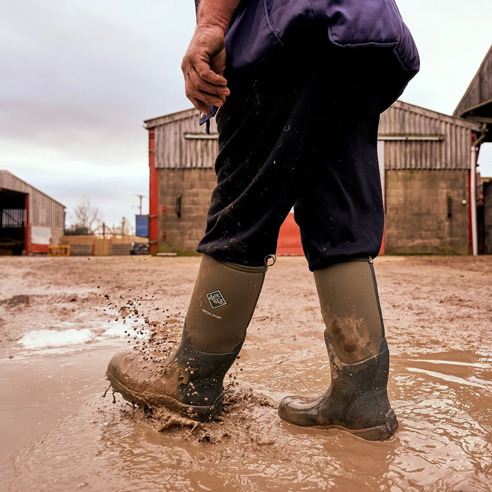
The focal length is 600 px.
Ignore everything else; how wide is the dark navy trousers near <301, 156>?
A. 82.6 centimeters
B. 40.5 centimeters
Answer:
B
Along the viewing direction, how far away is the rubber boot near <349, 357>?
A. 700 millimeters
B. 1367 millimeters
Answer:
B
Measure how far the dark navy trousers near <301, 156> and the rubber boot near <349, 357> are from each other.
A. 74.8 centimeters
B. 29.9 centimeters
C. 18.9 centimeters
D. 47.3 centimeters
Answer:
D
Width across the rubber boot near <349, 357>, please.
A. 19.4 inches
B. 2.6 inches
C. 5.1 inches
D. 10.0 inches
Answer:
D
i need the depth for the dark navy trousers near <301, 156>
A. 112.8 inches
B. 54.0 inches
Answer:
B
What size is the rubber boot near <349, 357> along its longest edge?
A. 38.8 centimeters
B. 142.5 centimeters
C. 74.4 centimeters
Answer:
A
